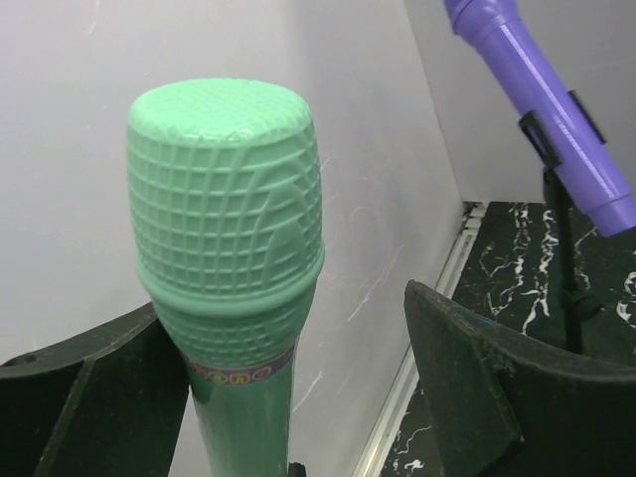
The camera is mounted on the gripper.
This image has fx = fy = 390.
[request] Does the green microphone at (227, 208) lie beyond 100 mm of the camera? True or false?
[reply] false
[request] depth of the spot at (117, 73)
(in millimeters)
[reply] 264 mm
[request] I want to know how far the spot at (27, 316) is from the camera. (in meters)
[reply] 0.238 m
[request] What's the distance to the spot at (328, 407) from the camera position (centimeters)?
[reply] 49.1 cm
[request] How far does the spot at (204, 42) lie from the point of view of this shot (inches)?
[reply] 12.2 in
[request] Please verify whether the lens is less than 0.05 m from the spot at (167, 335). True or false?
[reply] false
